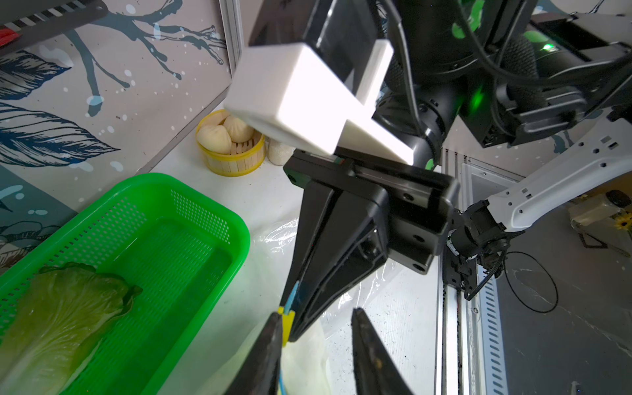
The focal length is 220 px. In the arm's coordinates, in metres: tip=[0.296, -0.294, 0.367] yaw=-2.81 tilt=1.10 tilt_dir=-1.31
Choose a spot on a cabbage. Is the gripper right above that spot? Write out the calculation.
Cabbage: at (73, 303)
Where the gripper would land: (308, 327)
Offset right in the image: about -0.295 m
Offset up in the image: about 0.047 m
Image right, in the arm's axes = (cos(yaw), sin(yaw)) = (cos(-2.81), sin(-2.81)) = (-0.946, -0.326)
Image up, in the arm's axes = (-sin(yaw), cos(yaw)) = (0.326, -0.946)
Move = offset right * image right + offset up * image up = -0.295 * (-0.946, -0.326) + 0.047 * (0.326, -0.946) = (0.294, 0.052) m
Goal = tip + move = (0.296, -0.294) + (0.294, 0.052) = (0.590, -0.242) m
Distance to move = sqrt(0.294^2 + 0.052^2) = 0.299 m
Lined up (within 0.02 m)? 0.299 >= 0.02, so no
